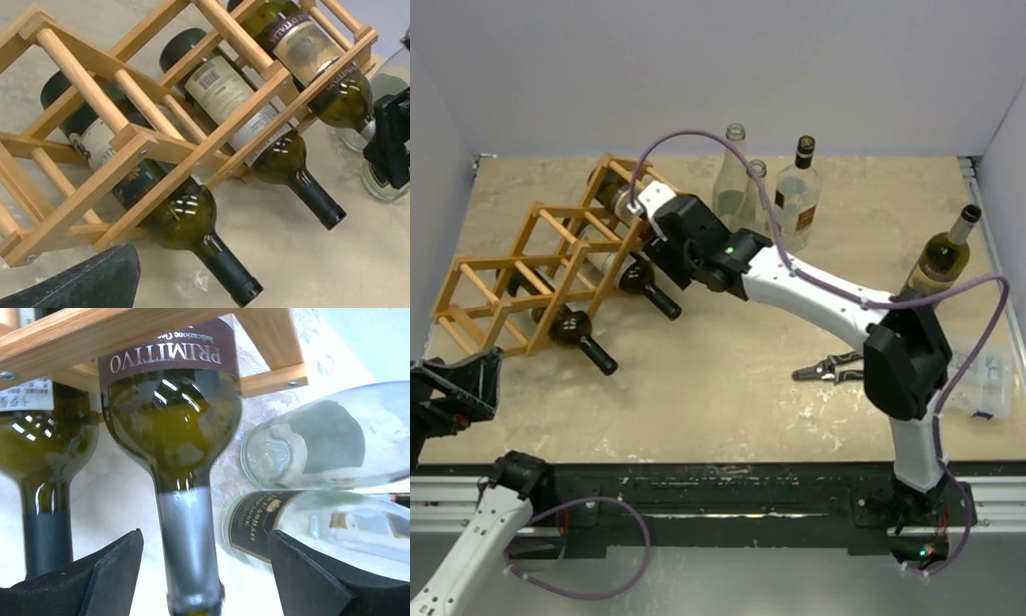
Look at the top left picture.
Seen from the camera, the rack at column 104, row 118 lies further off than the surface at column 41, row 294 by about 236 mm.
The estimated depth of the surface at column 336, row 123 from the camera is 557 mm.
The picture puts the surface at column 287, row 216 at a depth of 630 mm.
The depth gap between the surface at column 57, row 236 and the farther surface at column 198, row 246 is 114 mm.
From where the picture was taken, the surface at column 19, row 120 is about 599 mm away.
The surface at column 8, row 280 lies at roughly 495 mm from the camera.
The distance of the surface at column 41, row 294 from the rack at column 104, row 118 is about 244 mm.
